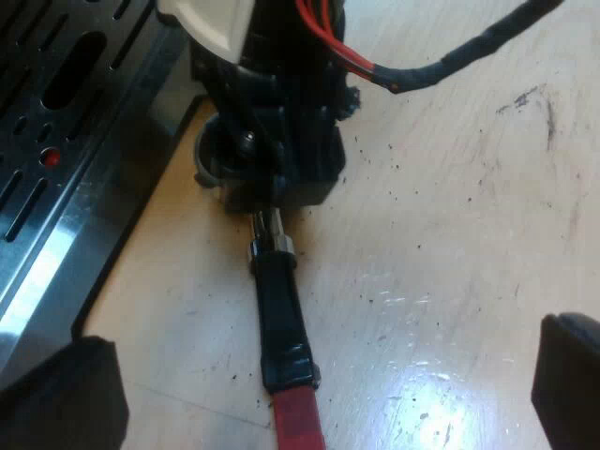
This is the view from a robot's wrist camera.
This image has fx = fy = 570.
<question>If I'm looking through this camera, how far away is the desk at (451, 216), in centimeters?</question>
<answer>32.3 centimeters.</answer>
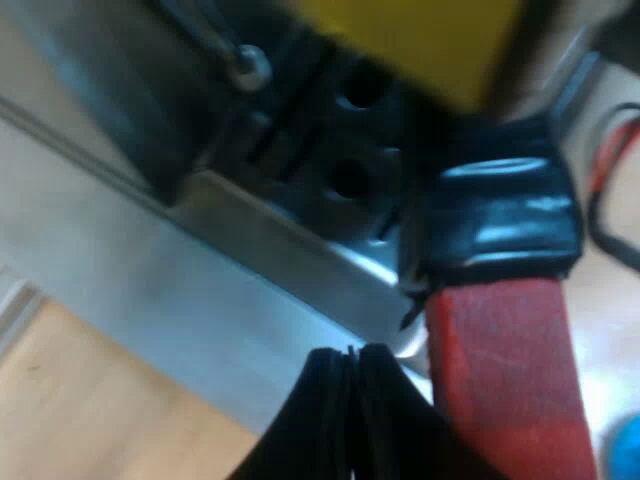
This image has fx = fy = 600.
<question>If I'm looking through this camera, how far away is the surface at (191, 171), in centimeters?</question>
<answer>25.4 centimeters.</answer>
